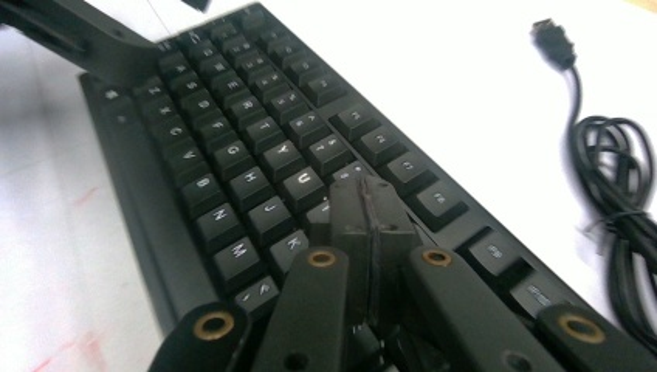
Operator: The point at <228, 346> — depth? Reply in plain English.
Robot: It's roughly 0.052 metres from the lens.
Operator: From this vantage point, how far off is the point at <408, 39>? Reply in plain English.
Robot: Around 0.232 metres.
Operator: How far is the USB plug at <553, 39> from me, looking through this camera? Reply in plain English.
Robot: Looks like 0.215 metres.
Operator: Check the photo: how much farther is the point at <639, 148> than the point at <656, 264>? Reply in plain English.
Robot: About 0.036 metres.
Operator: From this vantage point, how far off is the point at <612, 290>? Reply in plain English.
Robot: Roughly 0.132 metres.
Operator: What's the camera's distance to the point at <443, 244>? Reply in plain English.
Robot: About 0.127 metres.
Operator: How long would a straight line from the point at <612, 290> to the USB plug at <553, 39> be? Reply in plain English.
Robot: Around 0.163 metres.
